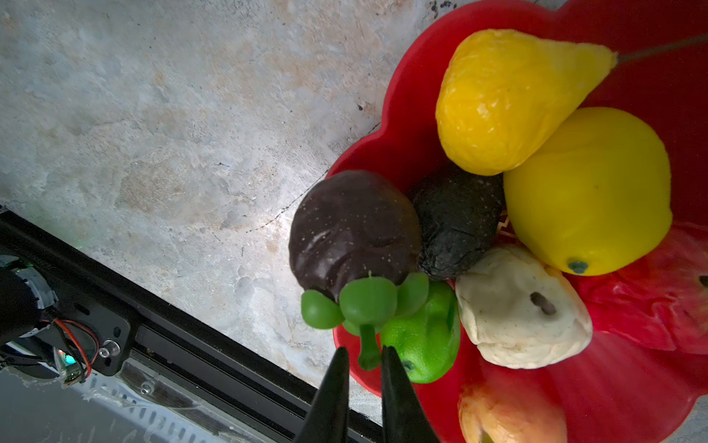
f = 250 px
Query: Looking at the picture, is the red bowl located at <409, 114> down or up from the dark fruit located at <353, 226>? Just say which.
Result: Up
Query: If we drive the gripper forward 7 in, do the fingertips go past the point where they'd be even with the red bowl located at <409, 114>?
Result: Yes
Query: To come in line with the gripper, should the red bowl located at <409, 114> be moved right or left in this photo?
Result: Left
